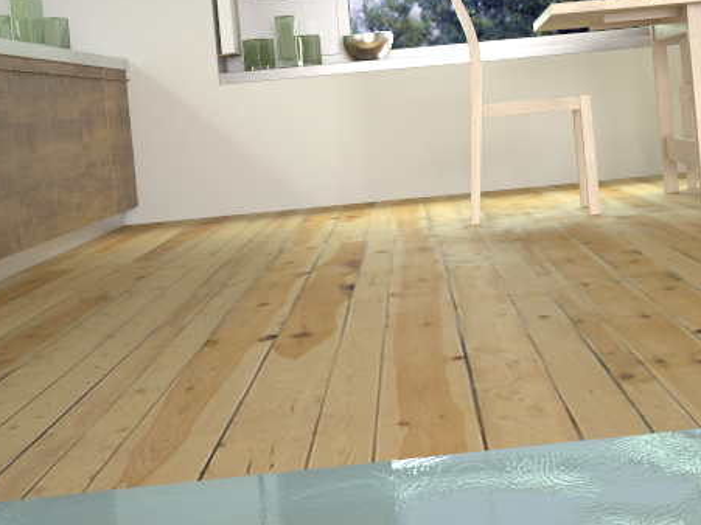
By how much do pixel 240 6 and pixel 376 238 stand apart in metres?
2.57

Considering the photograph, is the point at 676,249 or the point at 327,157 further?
the point at 327,157

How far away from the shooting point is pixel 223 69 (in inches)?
273

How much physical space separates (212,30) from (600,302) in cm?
412

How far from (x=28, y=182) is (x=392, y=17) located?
9.00 ft

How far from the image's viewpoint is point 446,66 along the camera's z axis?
263 inches

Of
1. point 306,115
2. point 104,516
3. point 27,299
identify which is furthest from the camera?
point 306,115

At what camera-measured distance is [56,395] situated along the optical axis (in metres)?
2.56

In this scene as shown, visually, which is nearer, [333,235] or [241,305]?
[241,305]

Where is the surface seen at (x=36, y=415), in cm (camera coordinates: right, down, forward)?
(-52, 25, 240)

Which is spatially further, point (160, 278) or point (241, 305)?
point (160, 278)

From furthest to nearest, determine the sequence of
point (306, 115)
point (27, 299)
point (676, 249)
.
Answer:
point (306, 115), point (27, 299), point (676, 249)

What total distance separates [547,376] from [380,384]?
285mm

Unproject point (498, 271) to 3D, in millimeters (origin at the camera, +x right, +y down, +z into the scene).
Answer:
(391, 23, 3653)

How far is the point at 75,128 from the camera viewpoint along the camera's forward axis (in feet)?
18.5

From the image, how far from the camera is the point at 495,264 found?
379 centimetres

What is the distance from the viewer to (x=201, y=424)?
7.16 feet

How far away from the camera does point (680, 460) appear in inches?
66.1

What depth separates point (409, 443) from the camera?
192 centimetres

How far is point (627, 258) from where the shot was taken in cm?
363

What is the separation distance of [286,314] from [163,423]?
1054 millimetres

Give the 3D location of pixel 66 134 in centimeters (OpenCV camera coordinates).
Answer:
(-110, -50, 547)

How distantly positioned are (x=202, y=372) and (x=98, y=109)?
12.0 feet
